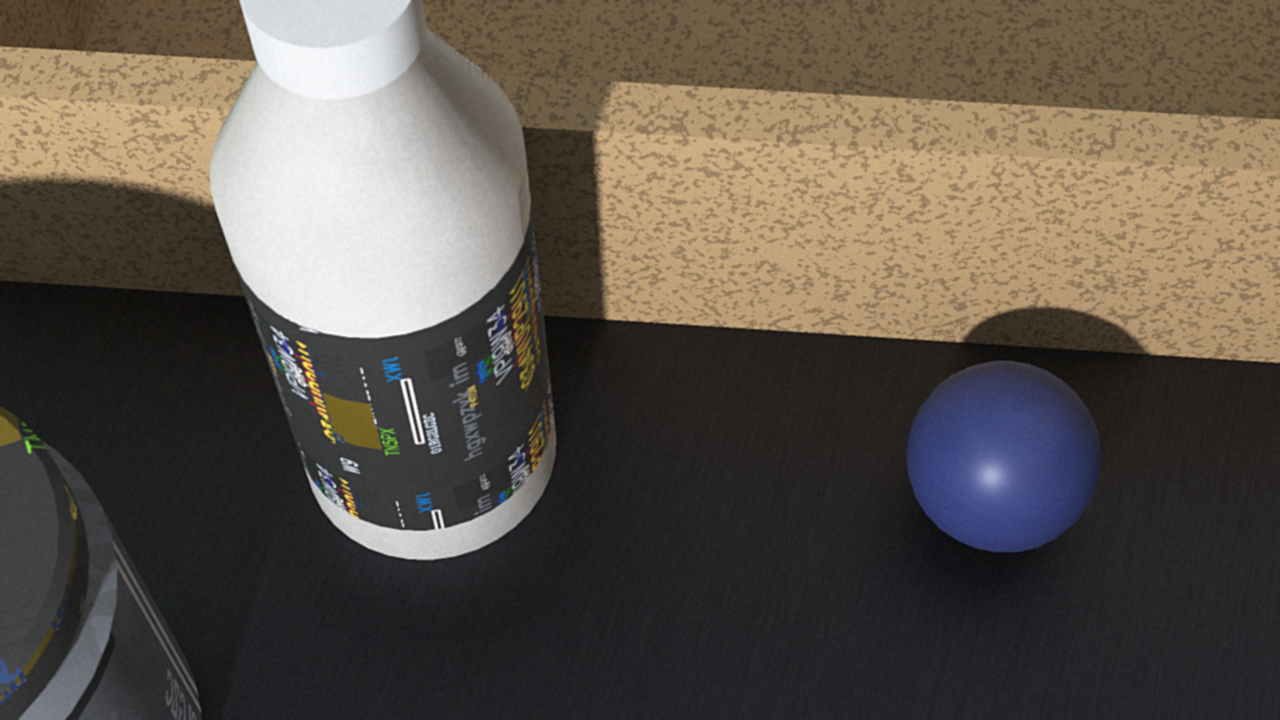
Input: Of the two, the bottle at (390,272) and the spot at (233,301), which is closest to the camera?
1) the bottle at (390,272)
2) the spot at (233,301)
Output: 1) the bottle at (390,272)
Input: Of the two, the spot at (231,177) and the spot at (999,528), which is closest to the camera?
1) the spot at (231,177)
2) the spot at (999,528)
Output: 1) the spot at (231,177)
Input: Of the two, the spot at (419,40) and the ball at (1003,456), which is closest to the camera?
1) the spot at (419,40)
2) the ball at (1003,456)
Output: 1) the spot at (419,40)
Input: Give me the depth of the spot at (84,82).
1) 69.4 centimetres
2) 26.1 centimetres
3) 113.3 centimetres
4) 42.5 centimetres
Output: 4) 42.5 centimetres
